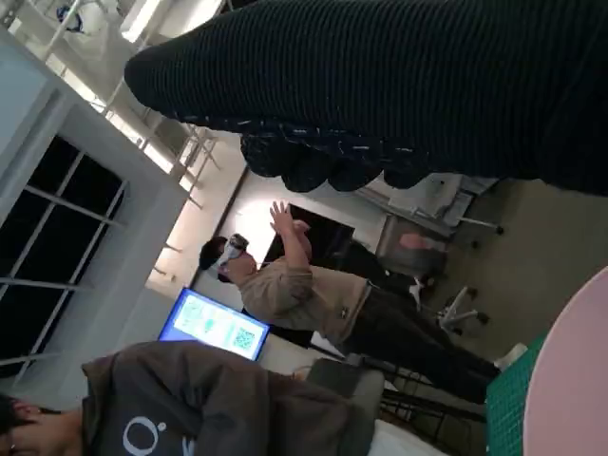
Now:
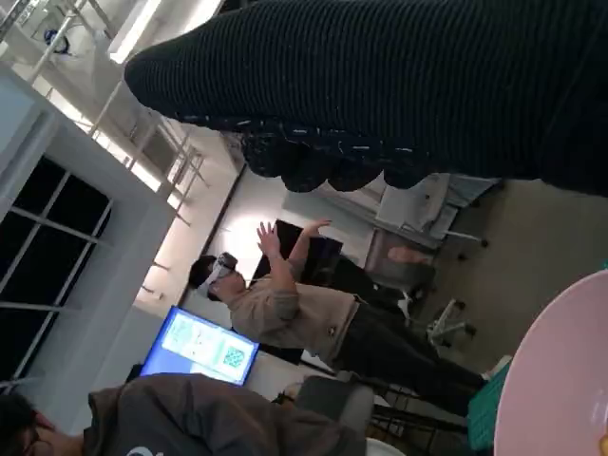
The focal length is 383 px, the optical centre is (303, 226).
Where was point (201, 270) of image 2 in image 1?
[213, 251]
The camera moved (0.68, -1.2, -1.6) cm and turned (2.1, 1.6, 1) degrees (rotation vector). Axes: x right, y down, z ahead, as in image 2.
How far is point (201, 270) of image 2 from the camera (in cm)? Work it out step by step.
Match in image 1: (213, 251)
Lens distortion: small
With the camera's turn undone = (213, 251) rotated by (-2.1, -1.6, -1) degrees = (202, 267)
Disparity in y = 267 - 270 = -3 px, too small to triangulate
Estimated depth ≈ 163.3 cm
